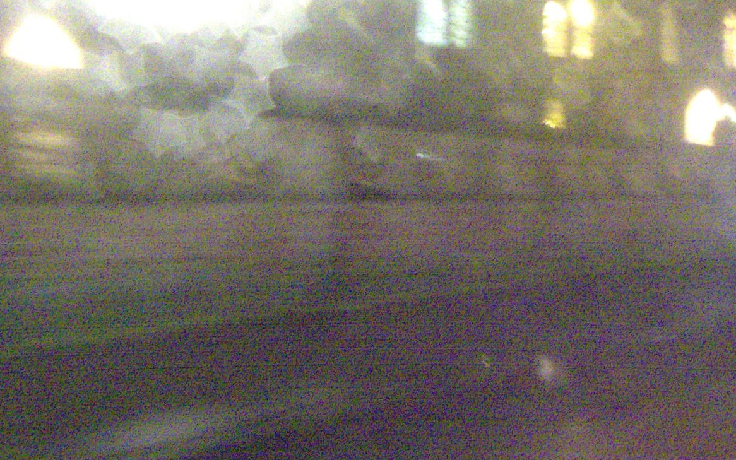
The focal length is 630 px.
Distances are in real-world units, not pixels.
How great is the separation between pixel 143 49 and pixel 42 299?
1600 cm

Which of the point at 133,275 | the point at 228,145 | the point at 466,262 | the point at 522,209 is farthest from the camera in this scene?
the point at 522,209

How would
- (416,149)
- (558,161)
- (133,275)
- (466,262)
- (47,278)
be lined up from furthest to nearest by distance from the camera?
(558,161), (466,262), (416,149), (133,275), (47,278)

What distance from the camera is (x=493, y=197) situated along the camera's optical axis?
8.54 meters

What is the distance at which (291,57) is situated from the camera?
67.5 ft

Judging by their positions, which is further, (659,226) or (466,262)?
(659,226)

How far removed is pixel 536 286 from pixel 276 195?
13.1 ft

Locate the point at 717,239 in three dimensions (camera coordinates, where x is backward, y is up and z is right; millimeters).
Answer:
(-12718, -202, 7310)

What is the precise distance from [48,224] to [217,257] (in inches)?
58.6

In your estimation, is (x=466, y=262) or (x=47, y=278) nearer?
(x=47, y=278)

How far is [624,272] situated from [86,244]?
7921 millimetres

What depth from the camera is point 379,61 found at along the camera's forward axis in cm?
2066

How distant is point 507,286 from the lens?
27.6 feet

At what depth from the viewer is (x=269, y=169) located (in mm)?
6664

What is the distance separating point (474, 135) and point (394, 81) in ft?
42.8

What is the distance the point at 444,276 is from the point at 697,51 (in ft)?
68.8

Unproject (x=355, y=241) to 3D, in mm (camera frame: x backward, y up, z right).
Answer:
(-7225, -129, -143)

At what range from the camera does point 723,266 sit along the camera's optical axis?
35.3ft

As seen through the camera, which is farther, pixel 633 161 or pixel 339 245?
pixel 633 161

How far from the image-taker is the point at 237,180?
646cm

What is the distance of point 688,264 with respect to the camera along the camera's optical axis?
10895 millimetres

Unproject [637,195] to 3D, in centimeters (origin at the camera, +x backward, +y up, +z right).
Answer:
(-1077, 58, 476)

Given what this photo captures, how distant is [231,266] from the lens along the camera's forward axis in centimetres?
634
